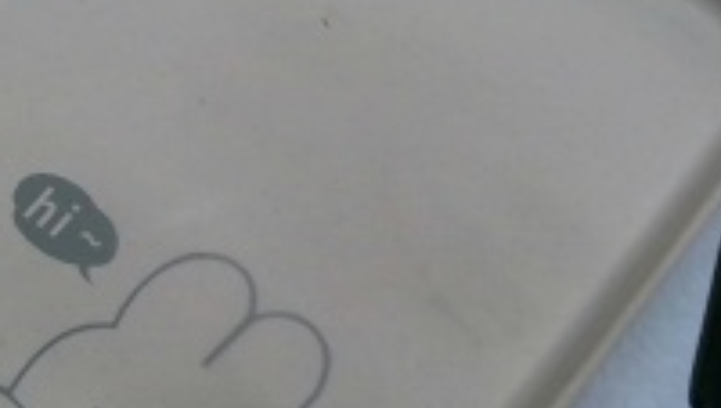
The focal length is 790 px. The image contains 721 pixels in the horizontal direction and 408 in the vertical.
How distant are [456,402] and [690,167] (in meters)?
0.09

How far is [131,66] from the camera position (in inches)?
8.25

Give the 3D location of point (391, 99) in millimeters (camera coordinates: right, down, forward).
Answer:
(7, -28, 216)

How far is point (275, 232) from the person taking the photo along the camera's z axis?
7.55 inches

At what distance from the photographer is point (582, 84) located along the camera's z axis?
0.743ft

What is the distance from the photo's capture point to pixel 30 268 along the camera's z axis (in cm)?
17.8

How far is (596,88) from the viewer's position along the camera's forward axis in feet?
0.74

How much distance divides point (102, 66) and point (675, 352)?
0.16 metres

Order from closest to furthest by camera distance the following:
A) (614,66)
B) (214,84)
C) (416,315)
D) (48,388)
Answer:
(48,388)
(416,315)
(214,84)
(614,66)

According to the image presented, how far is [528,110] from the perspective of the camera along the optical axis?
0.22 meters

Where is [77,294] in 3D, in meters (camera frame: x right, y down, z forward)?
(-0.067, 0.021, 0.177)

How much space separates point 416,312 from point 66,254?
0.08 meters

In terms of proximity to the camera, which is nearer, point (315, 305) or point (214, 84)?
point (315, 305)

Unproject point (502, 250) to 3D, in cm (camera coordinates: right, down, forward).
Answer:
(3.4, 1.1, 19.8)

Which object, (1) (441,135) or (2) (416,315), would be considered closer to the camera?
(2) (416,315)

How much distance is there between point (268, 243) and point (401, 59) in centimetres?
6.8

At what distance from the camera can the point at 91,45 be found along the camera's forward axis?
211 mm

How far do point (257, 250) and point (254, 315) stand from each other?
0.02m

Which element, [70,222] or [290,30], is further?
[290,30]

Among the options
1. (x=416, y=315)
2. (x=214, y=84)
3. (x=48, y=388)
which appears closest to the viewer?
(x=48, y=388)

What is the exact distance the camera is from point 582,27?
23.7 centimetres

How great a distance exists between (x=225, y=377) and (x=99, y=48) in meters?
0.10

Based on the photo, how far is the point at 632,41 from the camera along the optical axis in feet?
0.78
